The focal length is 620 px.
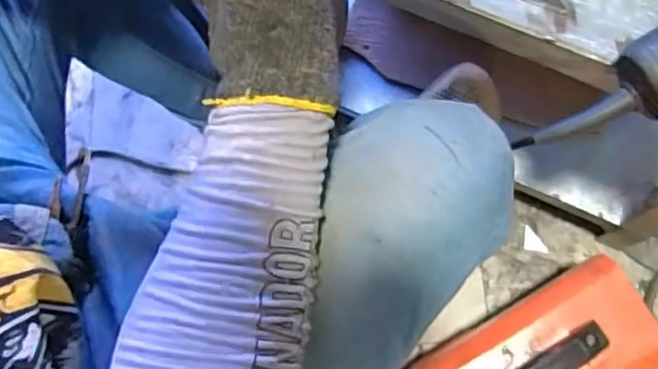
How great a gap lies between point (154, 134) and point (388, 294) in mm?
774

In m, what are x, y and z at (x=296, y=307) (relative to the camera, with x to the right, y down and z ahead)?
(-0.014, 0.060, 0.315)

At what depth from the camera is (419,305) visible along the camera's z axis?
36.6 centimetres

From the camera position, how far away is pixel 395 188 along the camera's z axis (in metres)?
0.348

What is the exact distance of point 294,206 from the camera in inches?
12.27

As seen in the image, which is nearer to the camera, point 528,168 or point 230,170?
point 230,170

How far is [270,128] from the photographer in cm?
30.6

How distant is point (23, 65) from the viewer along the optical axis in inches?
19.51

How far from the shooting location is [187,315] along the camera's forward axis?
12.03 inches

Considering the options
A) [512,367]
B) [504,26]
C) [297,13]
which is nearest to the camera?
[297,13]

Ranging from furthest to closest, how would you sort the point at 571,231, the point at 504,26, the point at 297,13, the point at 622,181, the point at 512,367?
the point at 571,231, the point at 622,181, the point at 512,367, the point at 504,26, the point at 297,13

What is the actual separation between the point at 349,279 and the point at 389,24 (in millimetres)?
558

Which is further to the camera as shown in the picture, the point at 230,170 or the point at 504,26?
the point at 504,26

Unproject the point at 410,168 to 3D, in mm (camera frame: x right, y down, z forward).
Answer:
(48, -9, 351)

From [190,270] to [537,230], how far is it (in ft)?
2.285

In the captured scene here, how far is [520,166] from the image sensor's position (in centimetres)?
76.6

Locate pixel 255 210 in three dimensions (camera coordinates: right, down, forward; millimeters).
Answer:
(-33, 12, 306)

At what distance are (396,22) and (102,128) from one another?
52.7 cm

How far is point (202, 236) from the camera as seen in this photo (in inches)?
12.32

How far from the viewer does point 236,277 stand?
0.304 m

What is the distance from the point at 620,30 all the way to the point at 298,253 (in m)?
0.268

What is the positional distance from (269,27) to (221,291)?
12.6 centimetres
